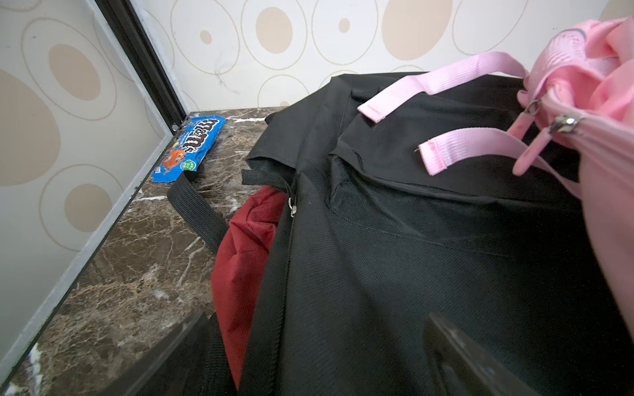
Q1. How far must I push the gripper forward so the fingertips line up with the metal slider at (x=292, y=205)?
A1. ~7.1 centimeters

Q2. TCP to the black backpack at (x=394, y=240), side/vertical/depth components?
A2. 5.1 centimeters right, then 0.1 centimeters up, then 5.3 centimeters forward

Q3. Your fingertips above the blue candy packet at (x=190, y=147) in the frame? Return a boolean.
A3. False

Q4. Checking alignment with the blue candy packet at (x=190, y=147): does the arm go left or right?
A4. Left

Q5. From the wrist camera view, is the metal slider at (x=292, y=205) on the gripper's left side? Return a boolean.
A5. True

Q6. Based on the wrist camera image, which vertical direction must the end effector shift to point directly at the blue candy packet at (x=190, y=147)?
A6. Up

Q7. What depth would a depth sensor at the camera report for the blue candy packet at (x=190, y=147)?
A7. ~29.5 centimeters

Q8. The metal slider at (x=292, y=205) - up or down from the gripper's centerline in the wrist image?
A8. Up

